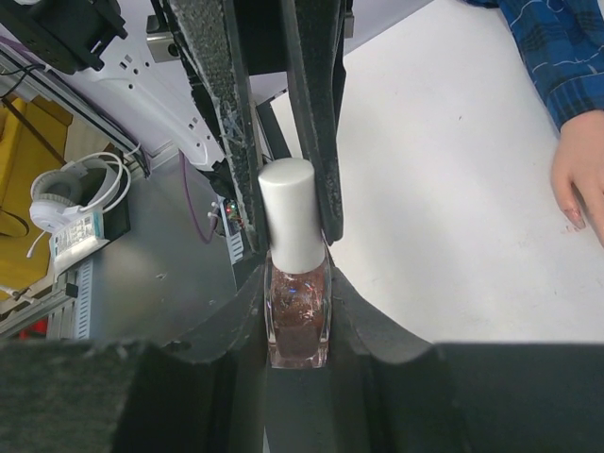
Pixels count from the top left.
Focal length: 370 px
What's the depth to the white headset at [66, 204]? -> 803 mm
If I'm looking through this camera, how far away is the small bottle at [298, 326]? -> 111 mm
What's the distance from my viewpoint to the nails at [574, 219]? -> 427 mm
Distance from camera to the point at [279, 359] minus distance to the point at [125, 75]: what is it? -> -294 mm
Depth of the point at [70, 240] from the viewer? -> 781 mm
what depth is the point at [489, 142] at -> 527 mm
